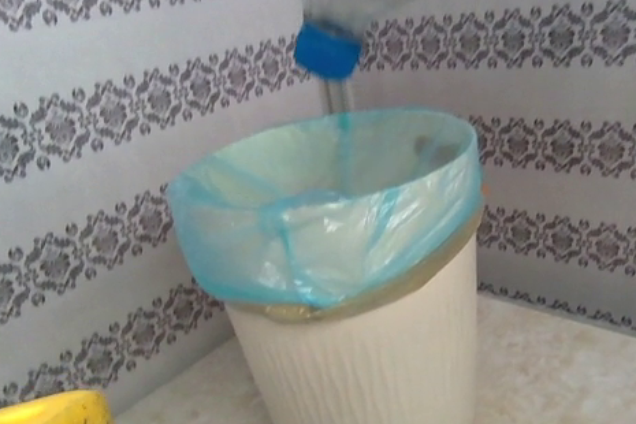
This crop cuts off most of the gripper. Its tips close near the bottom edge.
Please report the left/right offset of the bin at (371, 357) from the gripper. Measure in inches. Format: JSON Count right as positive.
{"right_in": -0.2}
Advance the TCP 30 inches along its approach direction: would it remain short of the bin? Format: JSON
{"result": false}
